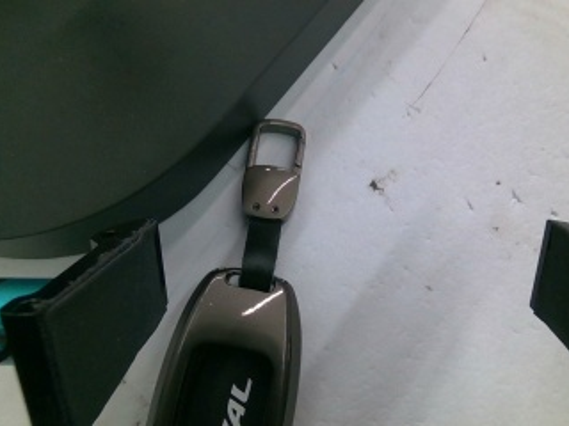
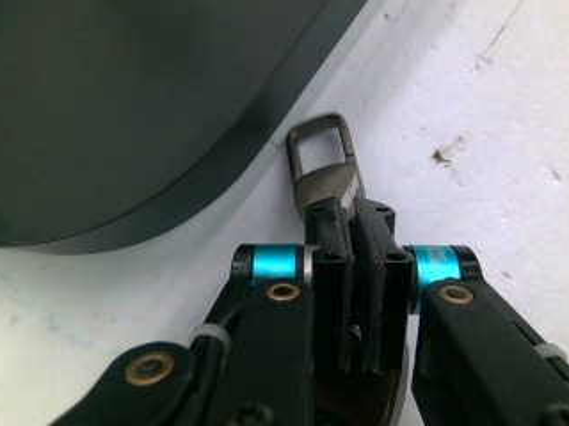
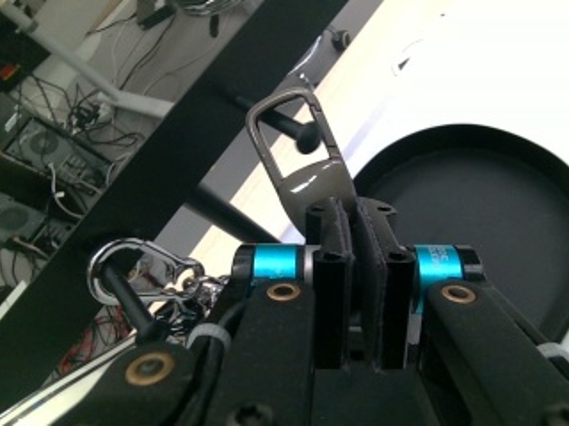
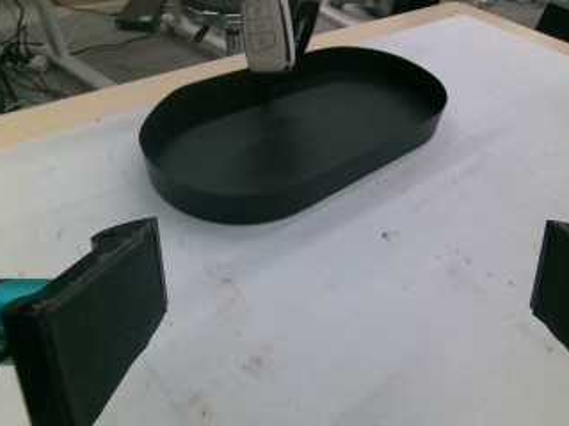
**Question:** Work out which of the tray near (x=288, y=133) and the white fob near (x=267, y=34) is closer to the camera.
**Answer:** white fob

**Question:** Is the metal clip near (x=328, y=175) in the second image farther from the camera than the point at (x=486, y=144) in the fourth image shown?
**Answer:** no

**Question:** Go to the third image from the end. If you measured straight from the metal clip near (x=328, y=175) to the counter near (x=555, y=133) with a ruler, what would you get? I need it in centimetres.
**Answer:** 8.6

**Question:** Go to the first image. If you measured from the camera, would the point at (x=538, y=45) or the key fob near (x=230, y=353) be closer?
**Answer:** key fob near (x=230, y=353)

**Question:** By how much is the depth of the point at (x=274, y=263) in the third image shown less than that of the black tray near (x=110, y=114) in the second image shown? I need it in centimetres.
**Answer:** 5.7

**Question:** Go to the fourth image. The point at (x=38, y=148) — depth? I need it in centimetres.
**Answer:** 31.8

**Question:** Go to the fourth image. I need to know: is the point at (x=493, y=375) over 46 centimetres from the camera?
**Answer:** no

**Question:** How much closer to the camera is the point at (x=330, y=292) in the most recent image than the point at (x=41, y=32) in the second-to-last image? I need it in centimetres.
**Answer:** 106.1

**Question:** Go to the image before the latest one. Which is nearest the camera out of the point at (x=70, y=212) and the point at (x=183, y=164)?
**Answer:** point at (x=183, y=164)

